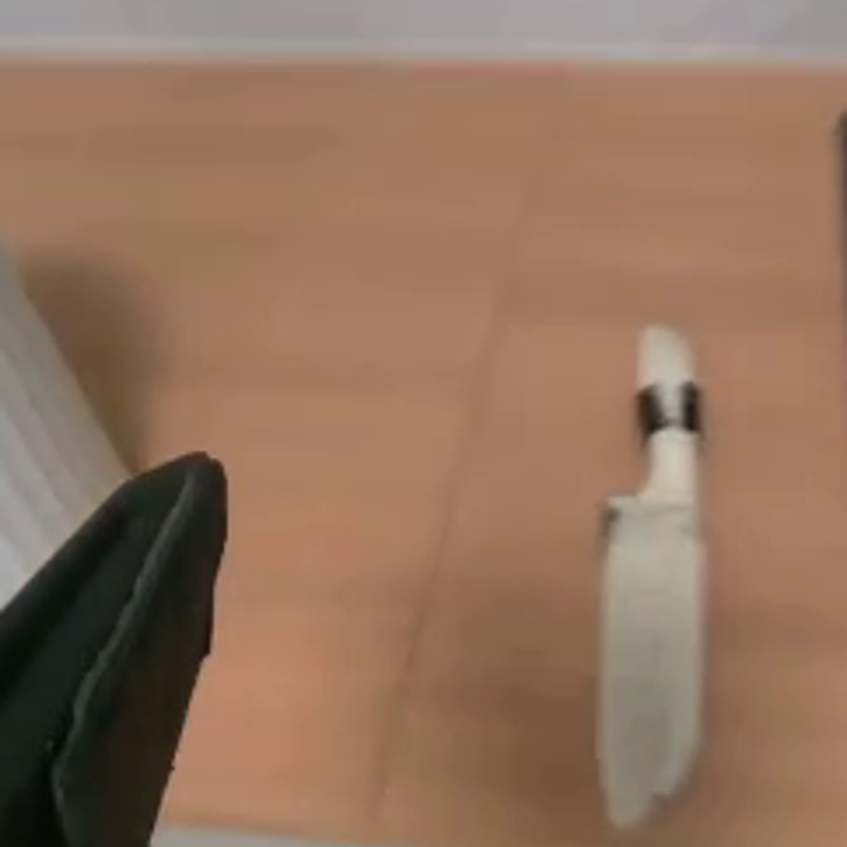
The span of the knife at (656, 526) from edge to edge is 0.04 m.
The knife at (656, 526) is at a depth of 0.49 m.
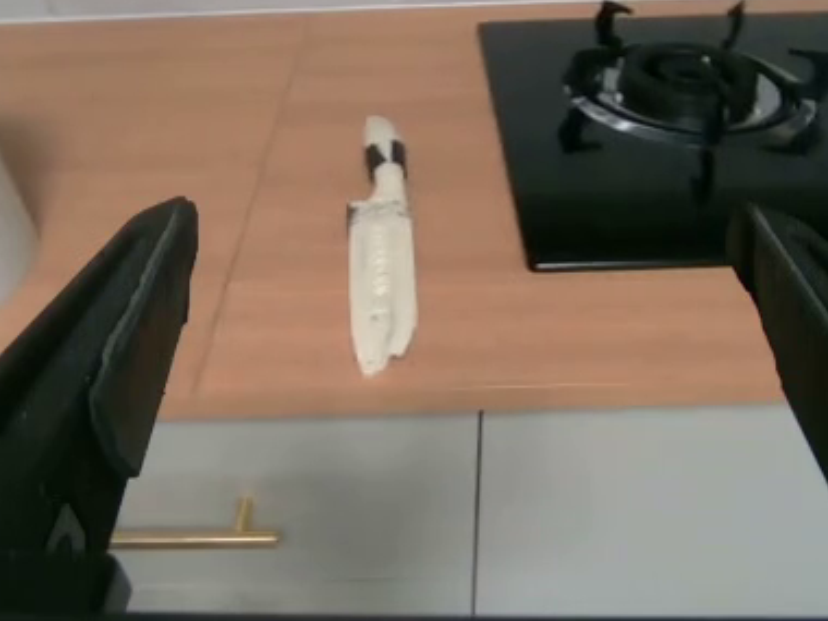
The knife at (378, 216) is at a depth of 0.46 m.
